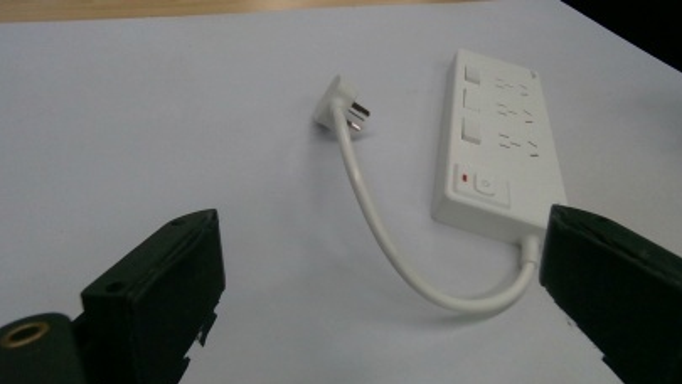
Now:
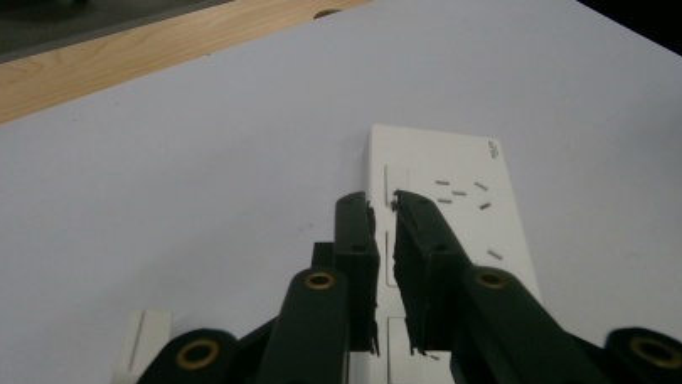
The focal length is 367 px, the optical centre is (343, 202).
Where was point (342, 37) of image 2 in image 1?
[437, 17]
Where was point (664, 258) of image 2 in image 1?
[640, 159]
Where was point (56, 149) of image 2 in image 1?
[268, 29]
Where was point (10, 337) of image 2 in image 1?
[256, 94]
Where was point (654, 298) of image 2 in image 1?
[628, 173]
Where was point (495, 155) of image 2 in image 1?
[534, 77]
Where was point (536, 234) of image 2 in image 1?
[555, 129]
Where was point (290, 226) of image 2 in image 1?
[402, 89]
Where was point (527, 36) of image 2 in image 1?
[568, 41]
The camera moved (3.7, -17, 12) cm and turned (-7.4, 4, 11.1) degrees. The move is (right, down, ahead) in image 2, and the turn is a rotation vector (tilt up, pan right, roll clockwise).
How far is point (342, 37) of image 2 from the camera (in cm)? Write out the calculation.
In image 1: (437, 17)
Lens distortion: small
With the camera's turn undone = (437, 17) rotated by (7.4, -4, -11.1) degrees = (372, -58)
Disparity in y = -58 - 37 = -95 px
Pixels from centre = -58 - 202 = -260 px
Depth = (focal length * move down - pixels from centre * move ahead) / disparity = (367 * (-17) - (-260) * 12) / (-95) = (-6239 - (-3120)) / (-95) = -3119 / (-95) = 32.8 cm
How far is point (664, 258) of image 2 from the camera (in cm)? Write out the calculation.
In image 1: (640, 159)
Lens distortion: small
With the camera's turn undone = (640, 159) rotated by (7.4, -4, -11.1) degrees = (591, 60)
Disparity in y = 60 - 258 = -198 px
Pixels from centre = 60 - 202 = -142 px
Depth = (focal length * move down - pixels from centre * move ahead) / disparity = (367 * (-17) - (-142) * 12) / (-198) = (-6239 - (-1704)) / (-198) = -4535 / (-198) = 22.9 cm
